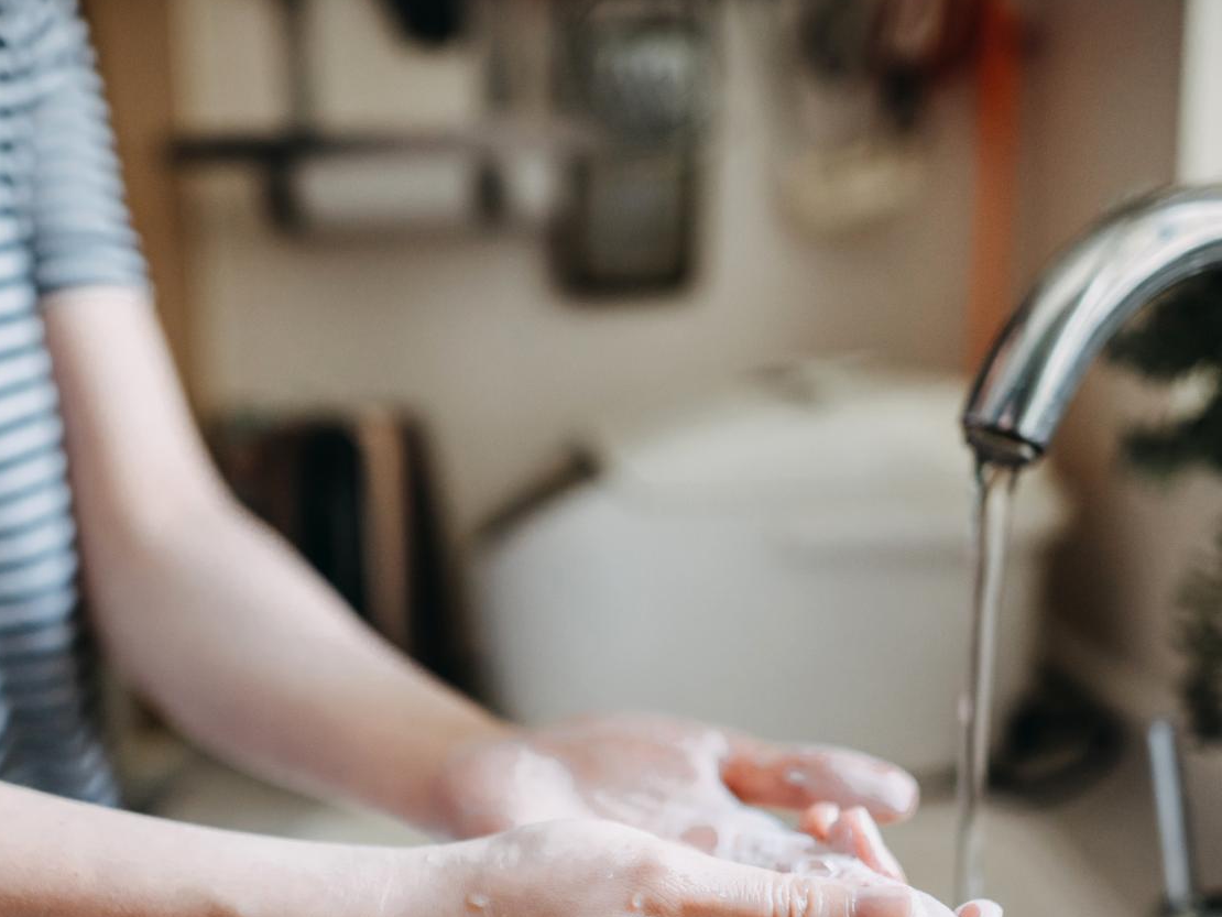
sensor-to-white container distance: 113.8 centimeters
